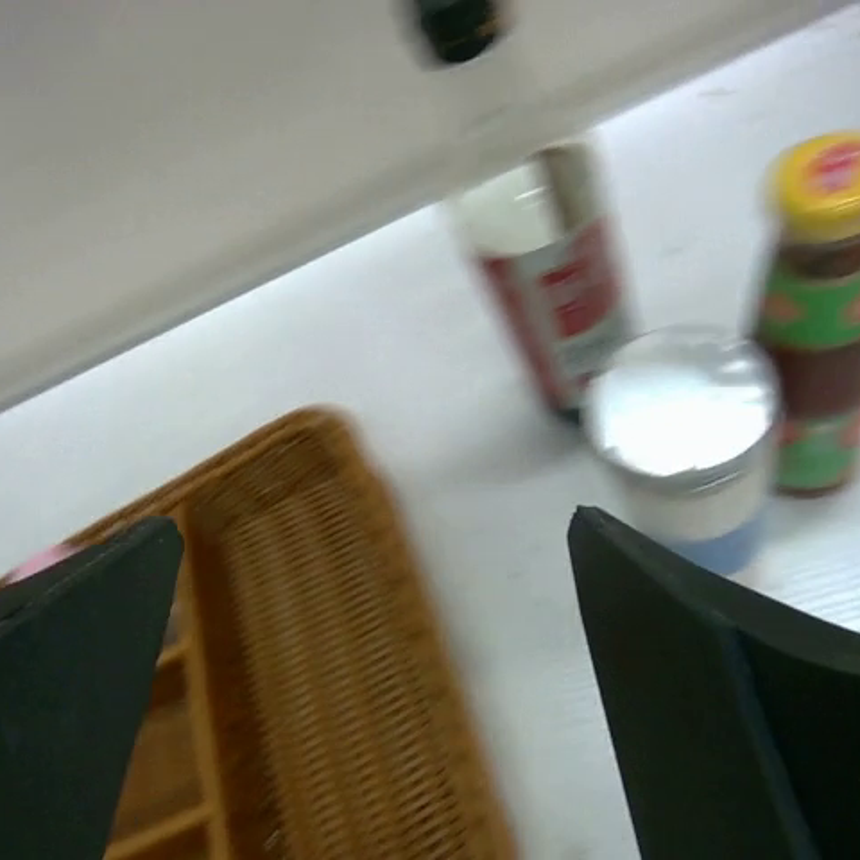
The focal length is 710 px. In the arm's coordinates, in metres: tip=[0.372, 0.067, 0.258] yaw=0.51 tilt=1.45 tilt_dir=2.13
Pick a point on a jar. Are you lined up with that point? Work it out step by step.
Jar: at (681, 412)
Spot straight below the gripper: (588, 717)
Offset right in the picture ≈ 0.069 m
Offset up in the picture ≈ 0.067 m
Picture right, in the arm's axes = (cos(yaw), sin(yaw)) = (cos(0.51), sin(0.51)) = (0.873, 0.488)
Picture up, in the arm's axes = (-sin(yaw), cos(yaw)) = (-0.488, 0.873)
Move = offset right * picture right + offset up * picture up = 0.069 * (0.873, 0.488) + 0.067 * (-0.488, 0.873) = (0.028, 0.092) m
Target = tip + move = (0.372, 0.067) + (0.028, 0.092) = (0.400, 0.159) m
Length of the move = sqrt(0.028^2 + 0.092^2) = 0.096 m
Lined up (within 0.02 m)? 0.096 >= 0.02, so no
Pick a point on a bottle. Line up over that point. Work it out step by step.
Bottle: at (835, 183)
Spot straight below the gripper: (588, 717)
Offset right in the picture ≈ 0.126 m
Offset up in the picture ≈ 0.111 m
Picture right, in the arm's axes = (cos(yaw), sin(yaw)) = (cos(0.51), sin(0.51)) = (0.873, 0.488)
Picture up, in the arm's axes = (-sin(yaw), cos(yaw)) = (-0.488, 0.873)
Move = offset right * picture right + offset up * picture up = 0.126 * (0.873, 0.488) + 0.111 * (-0.488, 0.873) = (0.056, 0.158) m
Target = tip + move = (0.372, 0.067) + (0.056, 0.158) = (0.428, 0.225) m
Length of the move = sqrt(0.056^2 + 0.158^2) = 0.168 m
Lined up already (within 0.02 m)? 0.168 >= 0.02, so no
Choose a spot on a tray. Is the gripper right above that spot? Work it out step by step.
Tray: at (318, 724)
Spot straight below the gripper: (588, 717)
Offset right in the picture ≈ -0.141 m
Offset up in the picture ≈ 0.008 m
Picture right, in the arm's axes = (cos(yaw), sin(yaw)) = (cos(0.51), sin(0.51)) = (0.873, 0.488)
Picture up, in the arm's axes = (-sin(yaw), cos(yaw)) = (-0.488, 0.873)
Move = offset right * picture right + offset up * picture up = -0.141 * (0.873, 0.488) + 0.008 * (-0.488, 0.873) = (-0.127, -0.062) m
Target = tip + move = (0.372, 0.067) + (-0.127, -0.062) = (0.245, 0.005) m
Length of the move = sqrt((-0.127)^2 + (-0.062)^2) = 0.141 m
Lined up (within 0.02 m)? 0.141 >= 0.02, so no
